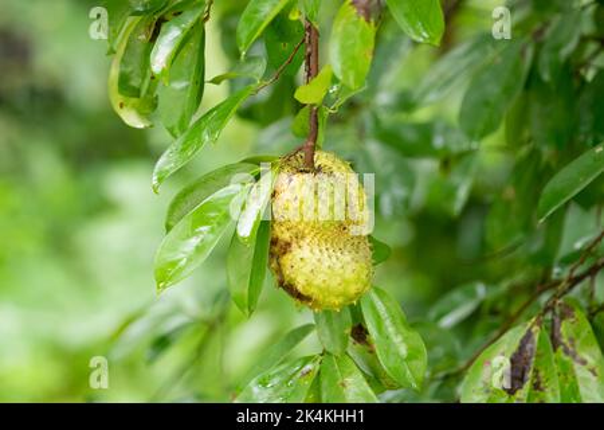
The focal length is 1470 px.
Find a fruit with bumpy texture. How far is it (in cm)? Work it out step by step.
Pixel: (320, 233)
Edge pixels: (316, 153), (329, 309)
Apparent size = sqrt((329 - 316)^2 + (309 - 153)^2) = 157 px
Physical size: about 14.5 cm
Depth = focal length * physical size / apparent size = 1470 * 14.5 / 157 = 135.8 cm
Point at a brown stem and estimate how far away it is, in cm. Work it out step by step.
Pixel: (309, 77)
Edge pixels: (310, 22), (312, 169)
Apparent size = sqrt((312 - 310)^2 + (169 - 22)^2) = 147 px
Physical size: about 13.7 cm
Depth = focal length * physical size / apparent size = 1470 * 13.7 / 147 = 137.0 cm
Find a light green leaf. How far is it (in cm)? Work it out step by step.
Pixel: (184, 83)
Edge pixels: (172, 135), (200, 23)
Apparent size = sqrt((200 - 172)^2 + (135 - 23)^2) = 115 px
Physical size: about 11.5 cm
Depth = focal length * physical size / apparent size = 1470 * 11.5 / 115 = 147.0 cm
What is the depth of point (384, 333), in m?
1.43
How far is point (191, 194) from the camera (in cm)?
145.6
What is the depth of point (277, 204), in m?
1.37
